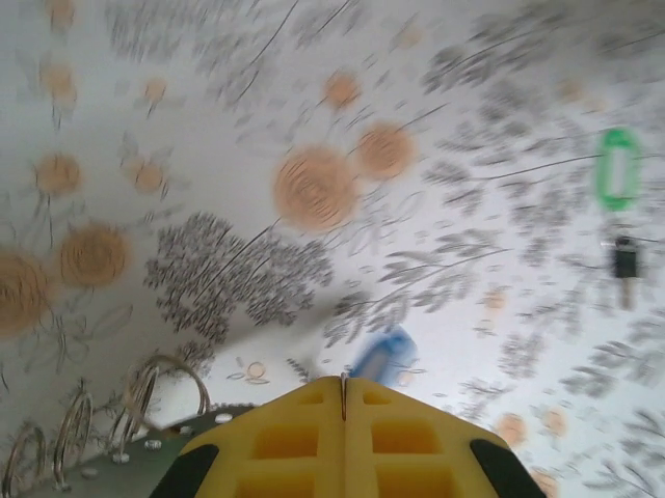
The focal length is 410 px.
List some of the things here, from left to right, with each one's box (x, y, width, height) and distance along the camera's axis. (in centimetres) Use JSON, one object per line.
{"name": "blue plastic object", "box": [349, 326, 68, 60], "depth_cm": 20.2}
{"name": "key with green tag", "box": [595, 129, 45, 180], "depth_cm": 23.5}

